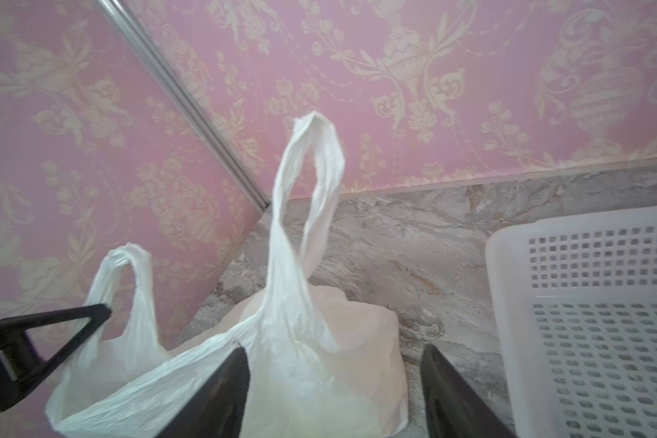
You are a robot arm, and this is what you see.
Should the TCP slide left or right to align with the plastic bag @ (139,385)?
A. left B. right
A. left
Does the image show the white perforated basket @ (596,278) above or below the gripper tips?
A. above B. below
A. above
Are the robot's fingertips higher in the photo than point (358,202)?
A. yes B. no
B. no
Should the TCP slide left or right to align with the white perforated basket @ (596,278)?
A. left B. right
B. right
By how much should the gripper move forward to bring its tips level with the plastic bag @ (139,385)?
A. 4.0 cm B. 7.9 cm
B. 7.9 cm
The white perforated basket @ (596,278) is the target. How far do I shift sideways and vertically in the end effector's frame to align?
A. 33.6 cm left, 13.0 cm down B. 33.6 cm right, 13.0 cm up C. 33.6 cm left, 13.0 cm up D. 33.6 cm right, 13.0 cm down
D. 33.6 cm right, 13.0 cm down
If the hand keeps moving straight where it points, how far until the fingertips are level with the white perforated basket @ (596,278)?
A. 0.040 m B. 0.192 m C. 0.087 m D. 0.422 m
B. 0.192 m
